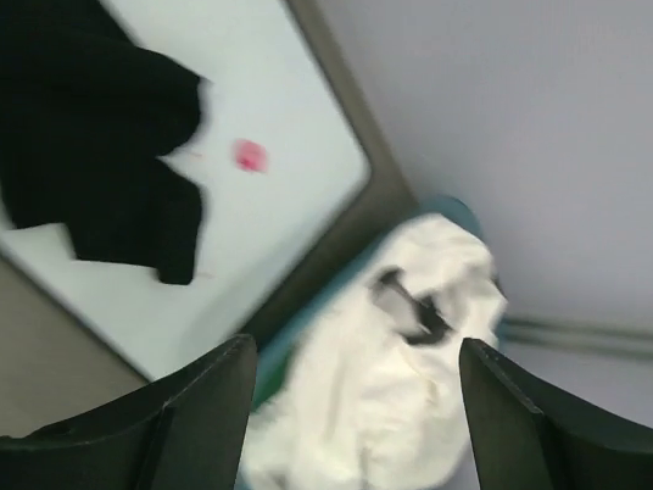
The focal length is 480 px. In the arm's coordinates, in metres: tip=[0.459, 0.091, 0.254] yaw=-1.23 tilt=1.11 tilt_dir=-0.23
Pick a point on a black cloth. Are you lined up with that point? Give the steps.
Black cloth: pixel (79, 109)
Going straight down, the gripper lands at: (94, 308)
Gap right in the image ≈ -0.013 m
Gap up in the image ≈ 0.121 m
Image right, in the arm's axes = (cos(yaw), sin(yaw)) = (cos(-1.23), sin(-1.23)) = (0.334, -0.942)
Image up, in the arm's axes = (-sin(yaw), cos(yaw)) = (0.942, 0.334)
Move = gap right × image right + gap up × image up = -0.013 × (0.334, -0.942) + 0.121 × (0.942, 0.334) = (0.110, 0.053) m
New position = tip + move = (0.459, 0.091) + (0.110, 0.053) = (0.569, 0.144) m
Distance to move = √(0.110² + 0.053²) = 0.122 m
Lined up (within 0.02 m)? 0.122 ≥ 0.02, so no
